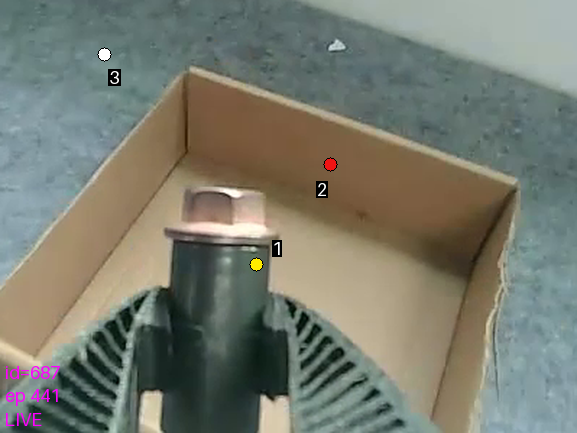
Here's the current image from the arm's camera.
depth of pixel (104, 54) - 15 inches
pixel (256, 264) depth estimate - 5 inches
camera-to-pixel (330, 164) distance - 12 inches
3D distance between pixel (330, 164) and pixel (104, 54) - 6 inches
